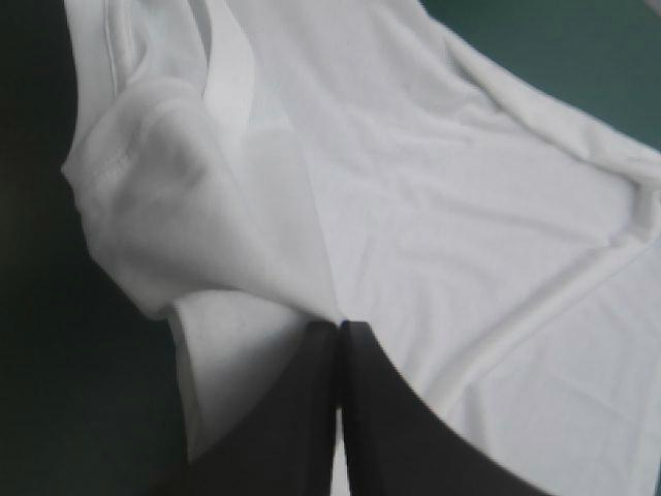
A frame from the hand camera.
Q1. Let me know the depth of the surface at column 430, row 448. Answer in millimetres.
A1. 70mm

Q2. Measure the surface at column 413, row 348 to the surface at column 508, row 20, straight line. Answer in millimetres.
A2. 357mm

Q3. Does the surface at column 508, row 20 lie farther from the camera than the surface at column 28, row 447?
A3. yes

